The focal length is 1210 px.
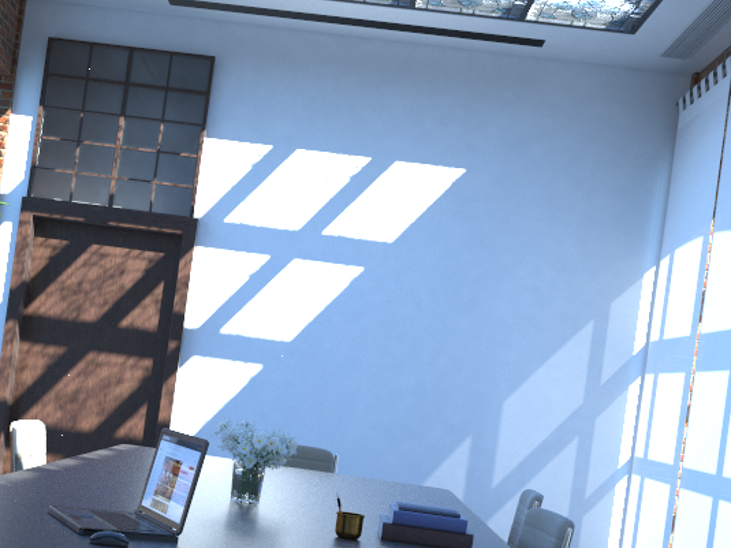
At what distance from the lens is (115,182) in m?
9.42

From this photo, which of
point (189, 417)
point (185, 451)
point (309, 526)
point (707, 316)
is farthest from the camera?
point (189, 417)

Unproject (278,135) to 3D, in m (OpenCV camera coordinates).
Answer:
(-0.69, -1.07, 9.53)

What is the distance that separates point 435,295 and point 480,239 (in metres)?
0.55

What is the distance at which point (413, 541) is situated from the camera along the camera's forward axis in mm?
3881

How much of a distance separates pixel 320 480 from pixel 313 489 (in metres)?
0.60

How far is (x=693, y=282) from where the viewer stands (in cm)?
840

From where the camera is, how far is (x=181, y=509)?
3.21 m

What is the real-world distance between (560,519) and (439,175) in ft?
17.7

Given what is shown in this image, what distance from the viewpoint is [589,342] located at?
9.43 m

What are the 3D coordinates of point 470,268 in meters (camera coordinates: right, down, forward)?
(0.80, -0.04, 9.47)

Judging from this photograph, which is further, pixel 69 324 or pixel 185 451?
pixel 69 324

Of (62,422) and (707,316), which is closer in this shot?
(707,316)

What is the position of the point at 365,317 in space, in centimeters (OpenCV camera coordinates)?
(0, 34, 941)

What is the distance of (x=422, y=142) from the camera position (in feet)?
31.3

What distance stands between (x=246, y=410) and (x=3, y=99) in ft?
10.2

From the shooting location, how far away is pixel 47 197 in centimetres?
941

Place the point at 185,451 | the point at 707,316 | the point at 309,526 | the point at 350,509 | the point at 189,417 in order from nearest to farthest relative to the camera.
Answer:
the point at 185,451
the point at 309,526
the point at 350,509
the point at 707,316
the point at 189,417

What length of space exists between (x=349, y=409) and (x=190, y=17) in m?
3.31

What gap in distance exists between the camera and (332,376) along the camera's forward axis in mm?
9361

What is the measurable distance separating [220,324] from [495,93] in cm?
277

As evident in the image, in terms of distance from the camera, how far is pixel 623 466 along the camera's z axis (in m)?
9.35
